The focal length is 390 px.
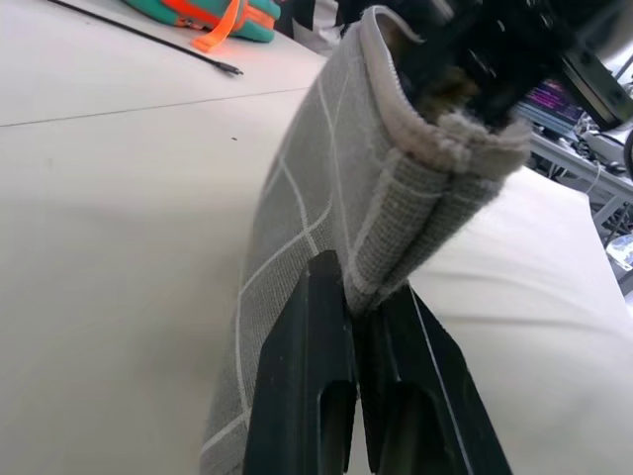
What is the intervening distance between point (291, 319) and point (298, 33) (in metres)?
0.927

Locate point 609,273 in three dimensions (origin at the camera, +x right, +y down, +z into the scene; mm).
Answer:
(305, 36, 397)

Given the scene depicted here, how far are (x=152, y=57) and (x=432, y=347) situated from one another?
1.376 ft

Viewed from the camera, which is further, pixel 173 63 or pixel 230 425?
pixel 173 63

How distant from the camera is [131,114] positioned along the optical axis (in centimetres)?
28.1

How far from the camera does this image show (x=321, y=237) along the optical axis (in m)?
0.104

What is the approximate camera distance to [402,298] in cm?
6.6

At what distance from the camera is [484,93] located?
15.9 cm

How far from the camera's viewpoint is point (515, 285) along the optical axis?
0.296 m

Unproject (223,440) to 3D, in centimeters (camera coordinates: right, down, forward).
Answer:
(-2.4, 5.4, 10.3)

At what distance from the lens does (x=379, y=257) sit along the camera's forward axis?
0.063 m

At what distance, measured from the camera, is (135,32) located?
0.423 m

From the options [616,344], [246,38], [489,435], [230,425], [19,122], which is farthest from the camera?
[246,38]

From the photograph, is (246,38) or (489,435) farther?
(246,38)

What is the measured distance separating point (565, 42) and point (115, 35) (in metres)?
0.418

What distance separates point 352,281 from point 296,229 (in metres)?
0.055

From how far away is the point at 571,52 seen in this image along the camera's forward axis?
139 mm
